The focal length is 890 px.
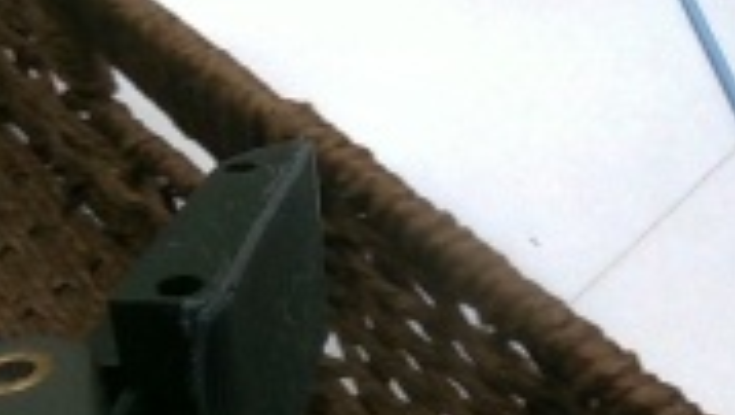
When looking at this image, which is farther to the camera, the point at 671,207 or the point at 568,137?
the point at 568,137

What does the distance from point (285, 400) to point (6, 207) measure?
233 mm

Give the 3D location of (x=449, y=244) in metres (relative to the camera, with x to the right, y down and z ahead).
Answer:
(0.014, 0.006, 0.144)

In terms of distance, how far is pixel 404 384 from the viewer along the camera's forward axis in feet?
0.58

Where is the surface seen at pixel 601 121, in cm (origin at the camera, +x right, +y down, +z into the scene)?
(8.6, -3.2, 32.1)

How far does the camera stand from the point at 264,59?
35.4 cm

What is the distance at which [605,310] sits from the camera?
267 mm

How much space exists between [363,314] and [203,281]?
0.322 ft

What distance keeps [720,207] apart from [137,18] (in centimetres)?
19.5

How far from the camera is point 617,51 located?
34.5cm

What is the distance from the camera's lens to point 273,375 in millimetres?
94

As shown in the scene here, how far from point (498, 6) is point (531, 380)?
254mm

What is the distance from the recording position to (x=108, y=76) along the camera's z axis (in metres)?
0.25

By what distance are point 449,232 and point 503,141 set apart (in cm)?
17.8

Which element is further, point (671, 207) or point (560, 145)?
point (560, 145)

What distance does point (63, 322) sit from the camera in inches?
10.79

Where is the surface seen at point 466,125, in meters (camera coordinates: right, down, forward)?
(0.037, -0.029, 0.324)

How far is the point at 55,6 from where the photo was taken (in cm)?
22.6

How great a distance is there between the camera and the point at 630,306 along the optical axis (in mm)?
267

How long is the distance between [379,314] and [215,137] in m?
0.05
